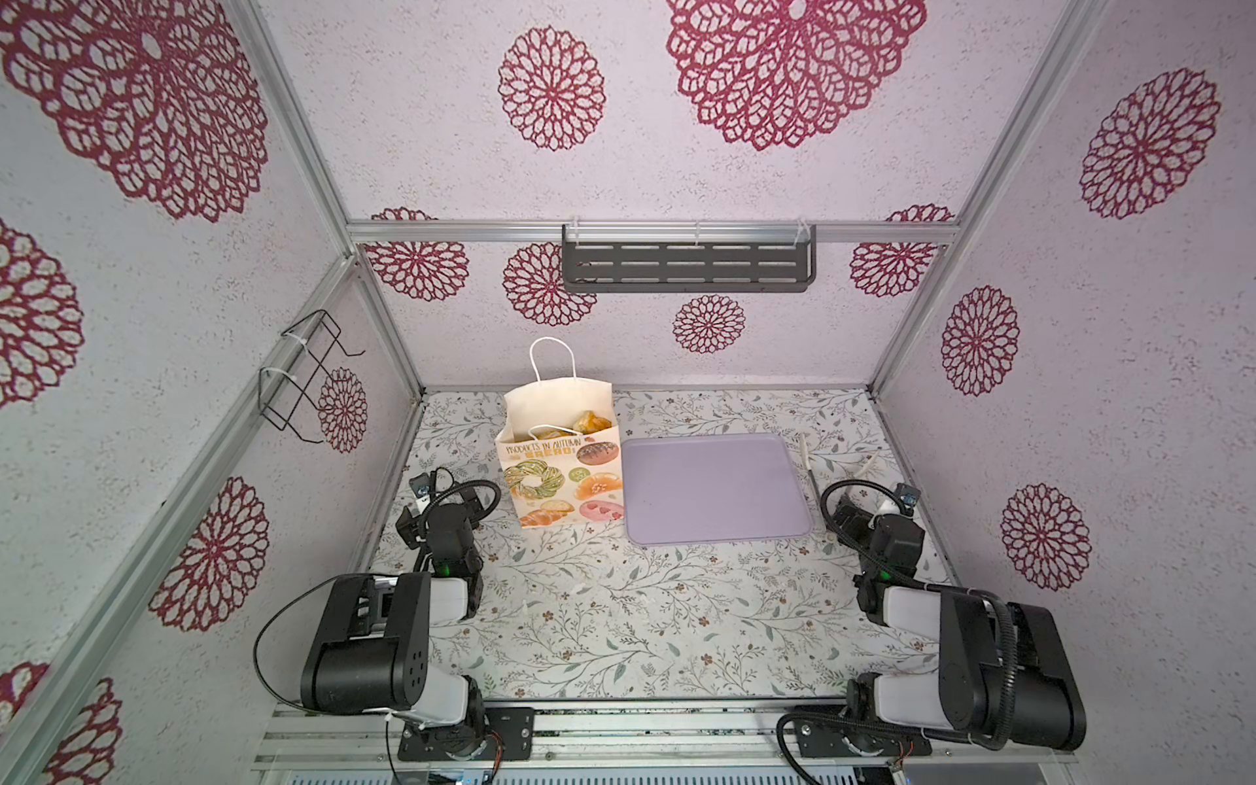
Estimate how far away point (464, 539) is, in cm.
72.8
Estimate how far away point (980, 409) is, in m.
0.936
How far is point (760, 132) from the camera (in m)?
0.831
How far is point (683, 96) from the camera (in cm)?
78.8
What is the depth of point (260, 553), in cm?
75.4
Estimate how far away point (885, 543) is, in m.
0.727
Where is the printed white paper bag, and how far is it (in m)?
(560, 453), 0.830 m
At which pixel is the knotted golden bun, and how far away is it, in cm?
(588, 423), 90.0 cm
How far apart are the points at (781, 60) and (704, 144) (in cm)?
15.8
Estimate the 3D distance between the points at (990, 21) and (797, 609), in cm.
97.2
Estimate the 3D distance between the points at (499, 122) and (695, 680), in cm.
98.7
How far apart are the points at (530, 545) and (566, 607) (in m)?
0.151
